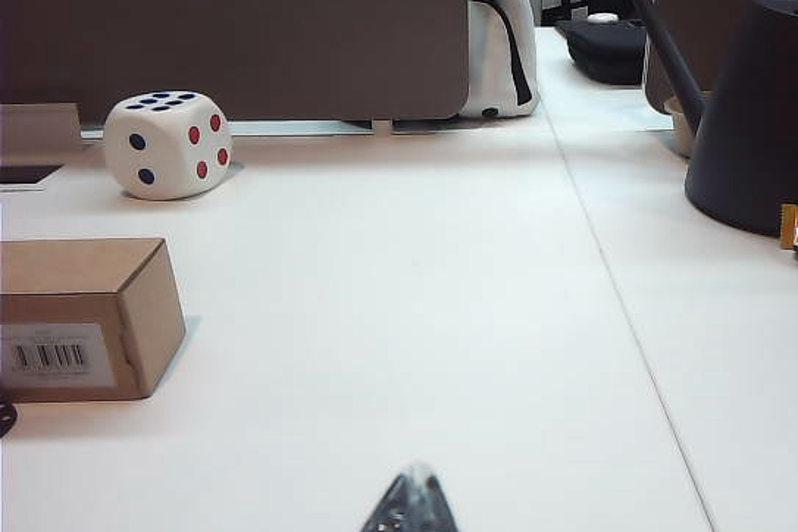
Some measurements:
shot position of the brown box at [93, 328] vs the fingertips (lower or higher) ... Higher.
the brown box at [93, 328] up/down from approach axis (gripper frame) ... 15 centimeters down.
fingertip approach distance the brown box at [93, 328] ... 20 centimeters.
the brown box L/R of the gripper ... Left.
